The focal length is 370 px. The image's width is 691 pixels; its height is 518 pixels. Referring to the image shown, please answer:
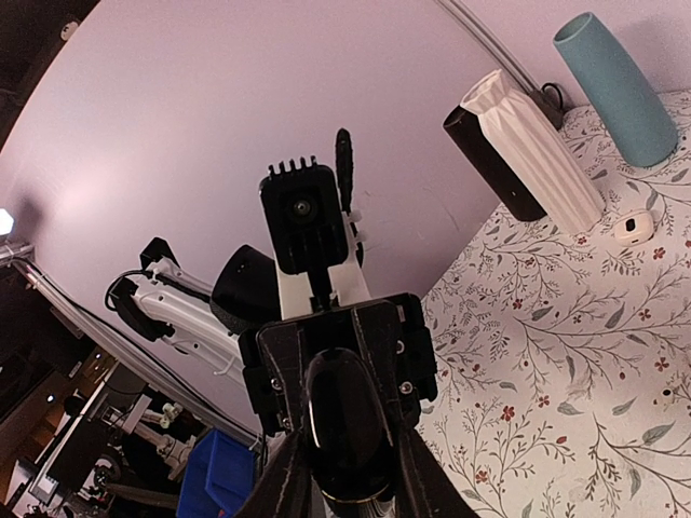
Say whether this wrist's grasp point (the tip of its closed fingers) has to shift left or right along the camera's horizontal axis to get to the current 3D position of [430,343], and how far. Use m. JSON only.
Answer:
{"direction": "right", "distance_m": 0.043}

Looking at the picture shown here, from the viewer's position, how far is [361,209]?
723mm

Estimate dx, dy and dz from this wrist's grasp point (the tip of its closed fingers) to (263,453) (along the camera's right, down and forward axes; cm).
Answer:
(-19.2, 39.9, 65.6)

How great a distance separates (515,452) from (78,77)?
37.68 inches

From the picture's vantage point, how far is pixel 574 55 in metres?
0.34

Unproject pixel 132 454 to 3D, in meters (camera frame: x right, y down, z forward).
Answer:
(-0.849, 0.781, 1.141)

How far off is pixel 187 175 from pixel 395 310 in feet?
1.99

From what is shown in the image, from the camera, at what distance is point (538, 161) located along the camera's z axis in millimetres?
400

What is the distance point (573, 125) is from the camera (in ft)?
2.03

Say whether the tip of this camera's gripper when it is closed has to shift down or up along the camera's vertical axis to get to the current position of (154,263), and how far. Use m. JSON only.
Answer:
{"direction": "up", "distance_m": 0.045}

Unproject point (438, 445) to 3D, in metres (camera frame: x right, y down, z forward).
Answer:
(0.115, 0.235, 0.411)

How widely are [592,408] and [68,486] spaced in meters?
1.04

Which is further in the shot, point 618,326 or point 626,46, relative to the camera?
point 626,46

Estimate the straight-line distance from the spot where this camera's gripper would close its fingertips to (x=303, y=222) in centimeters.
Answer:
10.4

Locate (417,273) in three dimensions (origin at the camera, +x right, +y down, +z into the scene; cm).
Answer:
(14.8, 3.5, 76.7)

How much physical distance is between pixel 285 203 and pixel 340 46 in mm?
619

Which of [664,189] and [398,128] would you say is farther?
[398,128]

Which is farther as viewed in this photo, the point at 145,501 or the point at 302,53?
the point at 145,501

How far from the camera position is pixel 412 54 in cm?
67.4

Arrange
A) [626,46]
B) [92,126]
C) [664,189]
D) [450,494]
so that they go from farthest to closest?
1. [92,126]
2. [626,46]
3. [664,189]
4. [450,494]

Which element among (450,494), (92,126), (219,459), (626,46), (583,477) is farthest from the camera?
(219,459)

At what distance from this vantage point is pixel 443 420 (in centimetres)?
43.6

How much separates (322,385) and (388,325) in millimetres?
73

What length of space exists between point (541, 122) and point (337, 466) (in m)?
0.44

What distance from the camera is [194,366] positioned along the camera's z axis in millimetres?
721

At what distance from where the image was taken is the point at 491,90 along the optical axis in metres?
0.37

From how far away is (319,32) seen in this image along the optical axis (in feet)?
2.08
